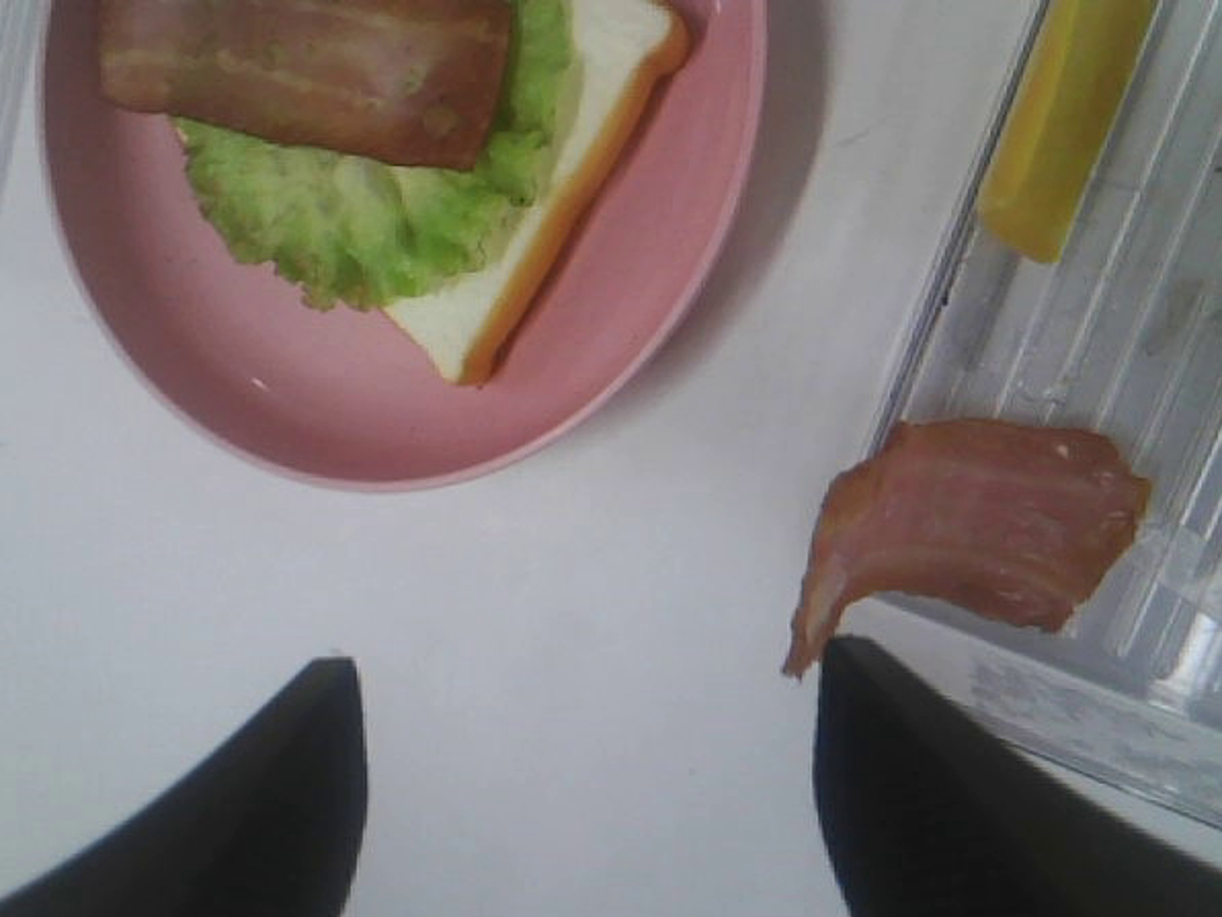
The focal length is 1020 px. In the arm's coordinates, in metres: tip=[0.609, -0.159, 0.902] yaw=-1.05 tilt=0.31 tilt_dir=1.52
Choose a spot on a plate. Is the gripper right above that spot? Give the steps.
Plate: pixel (324, 394)
Going straight down, the gripper lands at: (720, 457)
Offset right in the picture ≈ -0.114 m
Offset up in the picture ≈ 0.011 m
Picture right, in the arm's axes = (cos(yaw), sin(yaw)) = (cos(-1.05), sin(-1.05)) = (0.498, -0.867)
Picture up, in the arm's axes = (-sin(yaw), cos(yaw)) = (0.867, 0.498)
Move = offset right × picture right + offset up × picture up = -0.114 × (0.498, -0.867) + 0.011 × (0.867, 0.498) = (-0.047, 0.104) m
Goal = tip + move = (0.609, -0.159) + (-0.047, 0.104) = (0.562, -0.055) m
Length of the move = √((-0.047)² + 0.104²) = 0.114 m
Lined up (within 0.02 m)? 0.114 ≥ 0.02, so no
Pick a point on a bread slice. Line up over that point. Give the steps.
Bread slice: pixel (630, 42)
Going straight down, the gripper lands at: (720, 457)
Offset right in the picture ≈ -0.025 m
Offset up in the picture ≈ 0.103 m
Picture right, in the arm's axes = (cos(yaw), sin(yaw)) = (cos(-1.05), sin(-1.05)) = (0.498, -0.867)
Picture up, in the arm's axes = (-sin(yaw), cos(yaw)) = (0.867, 0.498)
Move = offset right × picture right + offset up × picture up = -0.025 × (0.498, -0.867) + 0.103 × (0.867, 0.498) = (0.077, 0.073) m
Goal = tip + move = (0.609, -0.159) + (0.077, 0.073) = (0.686, -0.086) m
Length of the move = √(0.077² + 0.073²) = 0.106 m
Lined up to begin with (within 0.02 m)? 0.106 ≥ 0.02, so no
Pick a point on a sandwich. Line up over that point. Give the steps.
Sandwich: pixel (431, 206)
Going straight down, the gripper lands at: (720, 457)
Offset right in the picture ≈ -0.075 m
Offset up in the picture ≈ 0.064 m
Picture right, in the arm's axes = (cos(yaw), sin(yaw)) = (cos(-1.05), sin(-1.05)) = (0.498, -0.867)
Picture up, in the arm's axes = (-sin(yaw), cos(yaw)) = (0.867, 0.498)
Move = offset right × picture right + offset up × picture up = -0.075 × (0.498, -0.867) + 0.064 × (0.867, 0.498) = (0.018, 0.097) m
Goal = tip + move = (0.609, -0.159) + (0.018, 0.097) = (0.627, -0.062) m
Length of the move = √(0.018² + 0.097²) = 0.099 m
Lined up to begin with (within 0.02 m)? 0.099 ≥ 0.02, so no
